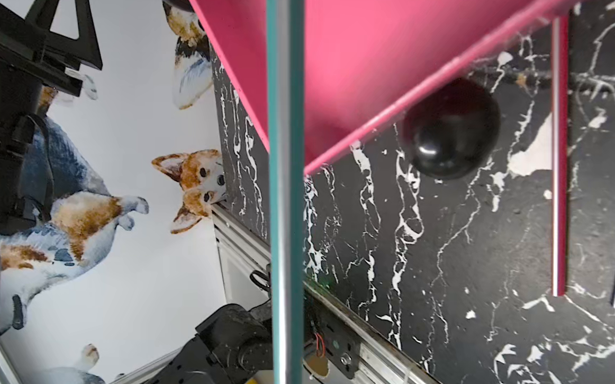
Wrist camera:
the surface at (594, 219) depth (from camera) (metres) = 0.211
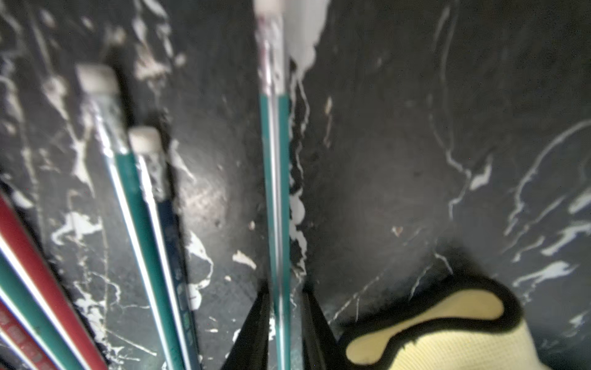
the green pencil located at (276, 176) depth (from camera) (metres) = 0.061
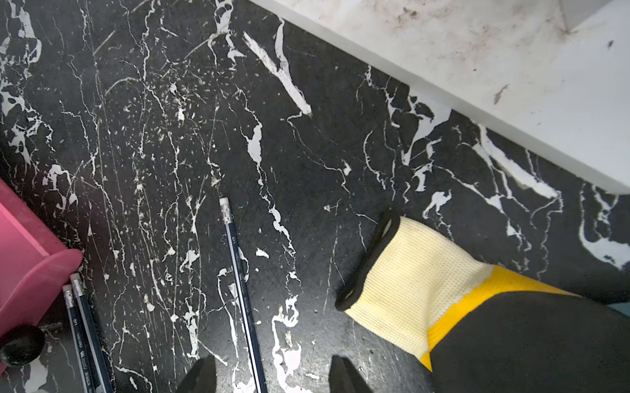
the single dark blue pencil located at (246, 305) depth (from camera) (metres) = 0.203
